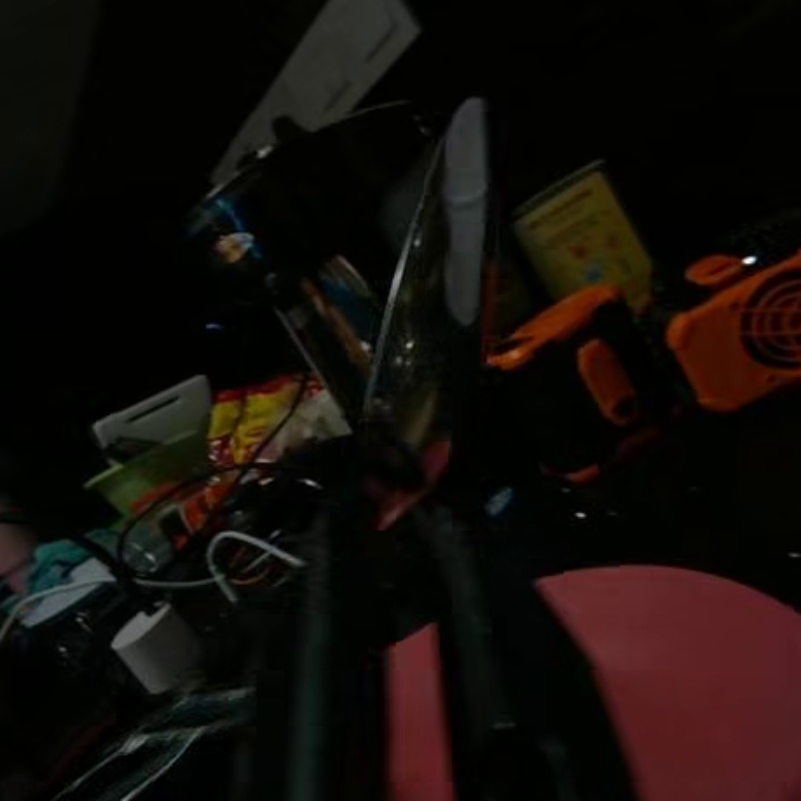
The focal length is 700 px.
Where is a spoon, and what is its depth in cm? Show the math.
Position in the image: (454, 227)
Edges: (387, 303), (479, 325)
Span in the image = sqrt((479 - 387)^2 + (325 - 303)^2) = 95 px
Actual span: about 1.6 cm
Depth = focal length * actual span / span in the image = 700 * 1.6 / 95 = 11.8 cm
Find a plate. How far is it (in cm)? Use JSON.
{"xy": [688, 698], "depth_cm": 19.6}
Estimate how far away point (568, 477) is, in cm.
39.4
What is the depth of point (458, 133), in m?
0.117
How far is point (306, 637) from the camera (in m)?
0.075
